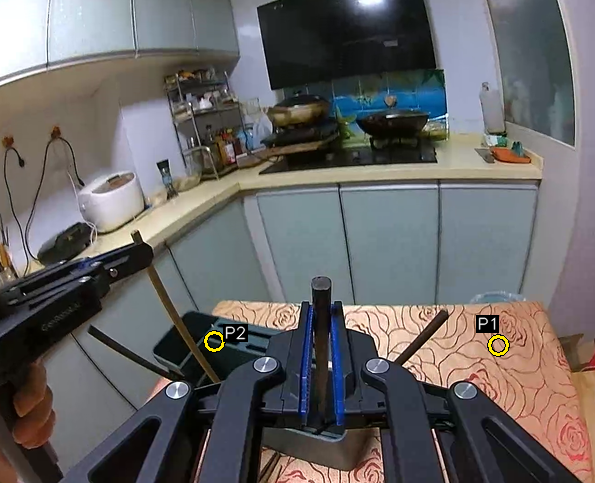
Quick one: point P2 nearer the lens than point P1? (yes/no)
Yes.

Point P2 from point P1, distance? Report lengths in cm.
39.8 cm.

